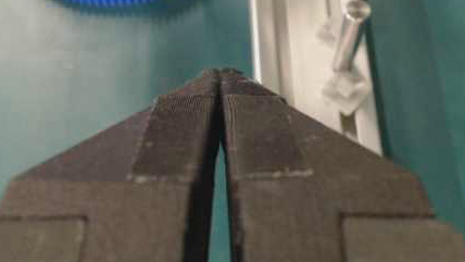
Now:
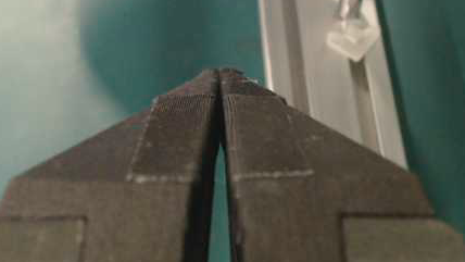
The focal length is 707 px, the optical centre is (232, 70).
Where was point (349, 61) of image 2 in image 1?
[340, 114]
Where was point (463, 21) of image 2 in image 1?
[452, 75]
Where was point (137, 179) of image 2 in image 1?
on the gripper
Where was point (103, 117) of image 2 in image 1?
hidden
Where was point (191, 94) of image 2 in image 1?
on the gripper
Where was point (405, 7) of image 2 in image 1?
[396, 58]
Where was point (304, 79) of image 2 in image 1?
hidden
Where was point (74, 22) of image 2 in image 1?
[67, 55]
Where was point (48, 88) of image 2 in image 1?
[39, 123]
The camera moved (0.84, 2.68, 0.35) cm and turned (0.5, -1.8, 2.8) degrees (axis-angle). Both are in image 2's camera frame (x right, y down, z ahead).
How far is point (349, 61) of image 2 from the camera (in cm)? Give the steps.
In image 1: (340, 114)
Lens distortion: small
Corrected for the turn = (340, 114) rotated by (-0.5, 1.8, -2.8) degrees = (365, 115)
Shift in y = 115 - 61 = 54 px
Pixels from centre = 115 - 70 = 45 px
Depth = (focal length * move down - pixels from centre * move ahead) / shift = (707 * 2.68 - 45 * 0.35) / 54 = (1894.76 - 15.75) / 54 = 1879.01 / 54 = 34.8 cm
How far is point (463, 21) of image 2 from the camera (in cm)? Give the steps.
In image 1: (452, 75)
Lens distortion: small
Corrected for the turn = (452, 75) rotated by (-0.5, 1.8, -2.8) degrees = (477, 70)
Shift in y = 70 - 21 = 49 px
Pixels from centre = 70 - 70 = 0 px
Depth = (focal length * move down - pixels from centre * move ahead) / shift = (707 * 2.68 - 0 * 0.35) / 49 = (1894.76 - 0) / 49 = 1894.76 / 49 = 38.7 cm
